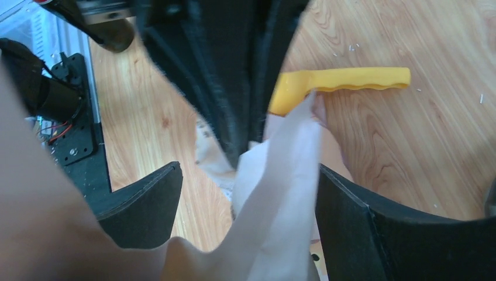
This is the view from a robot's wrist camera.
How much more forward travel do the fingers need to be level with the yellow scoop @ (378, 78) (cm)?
15.2 cm
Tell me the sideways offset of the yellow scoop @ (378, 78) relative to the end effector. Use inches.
6.1 in right
